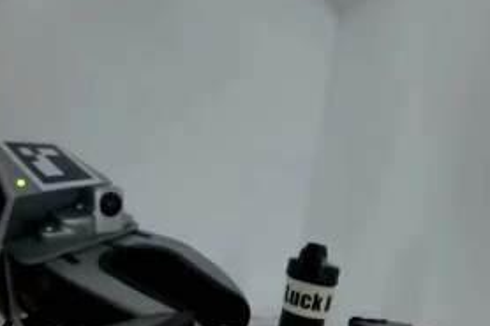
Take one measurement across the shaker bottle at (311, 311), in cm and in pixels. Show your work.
Physical size ~ 7.4 cm
Edge pixels: (282, 305), (329, 315)
Size in pixels = sqrt((329 - 282)**2 + (315 - 305)**2) = 48 px
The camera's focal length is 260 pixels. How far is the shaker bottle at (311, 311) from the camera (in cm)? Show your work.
Distance from the camera = focal length * physical size / size in pixels = 260 * 7.4 / 48 = 40.1 cm
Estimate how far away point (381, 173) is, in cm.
64.3
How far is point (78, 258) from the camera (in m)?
0.129
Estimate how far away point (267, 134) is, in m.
0.741
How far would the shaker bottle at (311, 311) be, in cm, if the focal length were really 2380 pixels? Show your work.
Distance from the camera = focal length * physical size / size in pixels = 2380 * 7.4 / 48 = 366.9 cm
